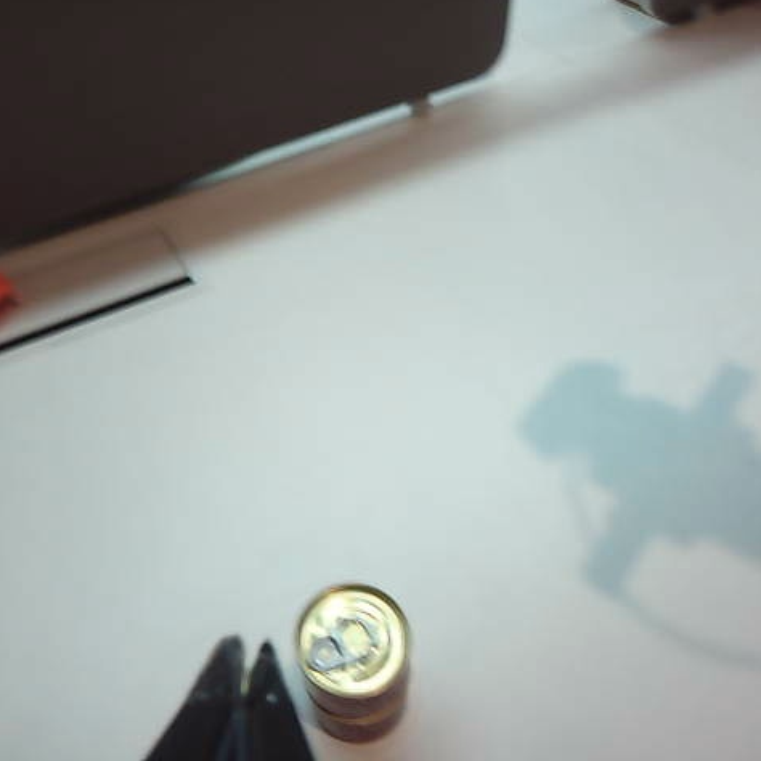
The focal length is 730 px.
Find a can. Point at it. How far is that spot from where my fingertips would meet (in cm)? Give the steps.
Where the fingertips would meet: at (247, 669), depth ≈ 9.5 cm
Can: at (354, 628), depth ≈ 34.6 cm
Ahead = object depth − fingertip depth = 34.6 − 9.5 = 25.1 cm
Right of the fingertips ≈ 2.6 cm
Down from the fingertips ≈ 8.1 cm
Straight-line distance = √(ahead² + right² + down²) = √(25.1² + 2.6² + 8.1²) = 26.5 cm
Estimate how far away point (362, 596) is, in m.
0.357
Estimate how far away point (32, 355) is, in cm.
60.4
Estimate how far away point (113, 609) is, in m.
0.443
